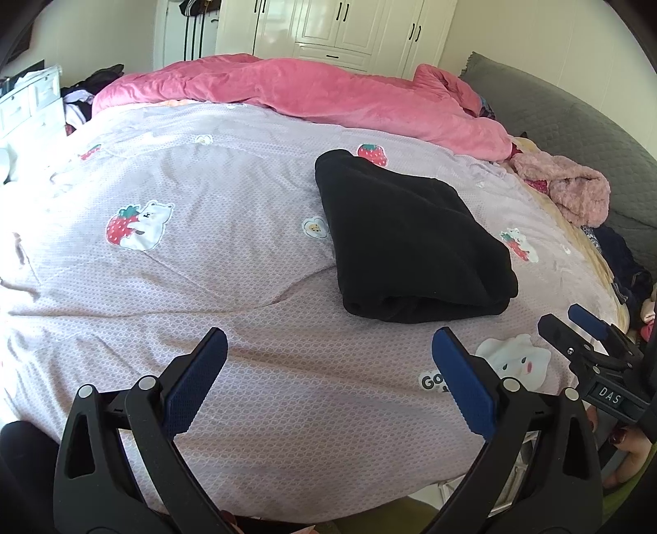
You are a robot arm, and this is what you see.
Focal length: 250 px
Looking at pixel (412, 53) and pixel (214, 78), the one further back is pixel (412, 53).
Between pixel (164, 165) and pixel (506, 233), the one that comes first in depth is pixel (164, 165).
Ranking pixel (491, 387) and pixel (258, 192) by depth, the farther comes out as pixel (258, 192).
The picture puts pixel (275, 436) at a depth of 13.4 cm.
